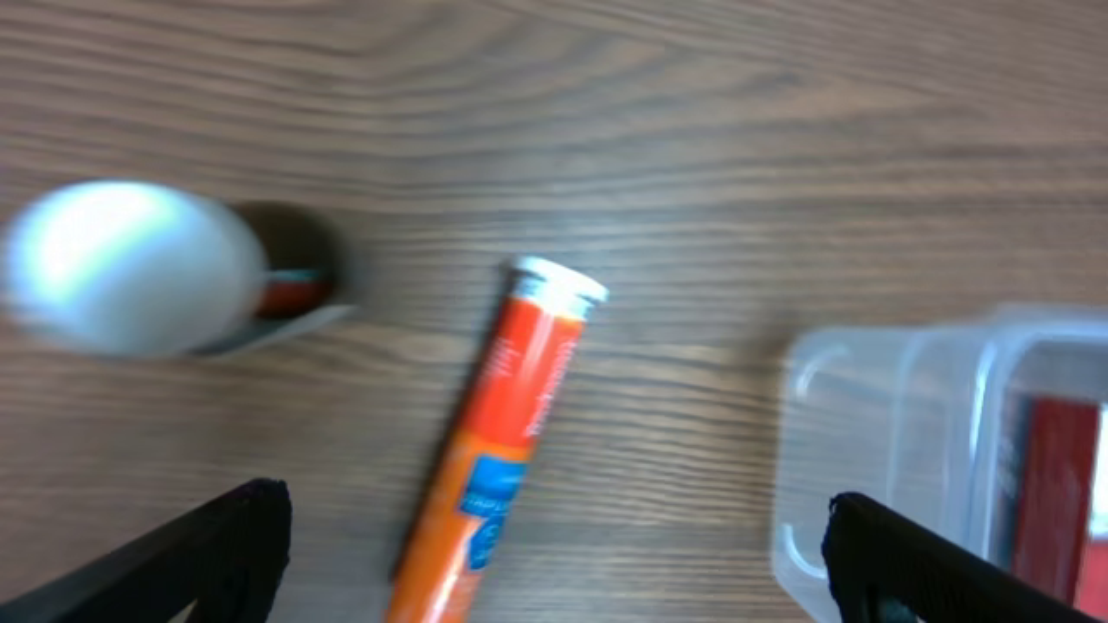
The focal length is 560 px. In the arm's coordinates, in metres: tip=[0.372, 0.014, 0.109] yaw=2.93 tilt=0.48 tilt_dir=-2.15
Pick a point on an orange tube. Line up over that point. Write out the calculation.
Orange tube: pixel (556, 295)
Spot straight below the gripper: (501, 412)
Gap right in the picture ≈ 0.018 m
Gap up in the picture ≈ 0.039 m
Picture right, in the arm's axes = (cos(yaw), sin(yaw)) = (cos(2.93), sin(2.93)) = (-0.978, 0.210)
Picture up, in the arm's axes = (-sin(yaw), cos(yaw)) = (-0.210, -0.978)
Move = gap right × picture right + gap up × picture up = 0.018 × (-0.978, 0.210) + 0.039 × (-0.210, -0.978) = (-0.026, -0.034) m
Target = tip + move = (0.372, 0.014) + (-0.026, -0.034) = (0.346, -0.020) m
Length of the move = √((-0.026)² + (-0.034)²) = 0.043 m
Lined up before the move (within 0.02 m)? 0.043 ≥ 0.02, so no
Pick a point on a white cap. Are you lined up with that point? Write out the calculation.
White cap: pixel (135, 262)
Spot straight below the gripper: (501, 412)
Gap right in the picture ≈ -0.068 m
Gap up in the picture ≈ 0.042 m
Picture right, in the arm's axes = (cos(yaw), sin(yaw)) = (cos(2.93), sin(2.93)) = (-0.978, 0.210)
Picture up, in the arm's axes = (-sin(yaw), cos(yaw)) = (-0.210, -0.978)
Move = gap right × picture right + gap up × picture up = -0.068 × (-0.978, 0.210) + 0.042 × (-0.210, -0.978) = (0.058, -0.055) m
Target = tip + move = (0.372, 0.014) + (0.058, -0.055) = (0.430, -0.041) m
Length of the move = √(0.058² + (-0.055)²) = 0.080 m
Lined up (within 0.02 m)? 0.080 ≥ 0.02, so no
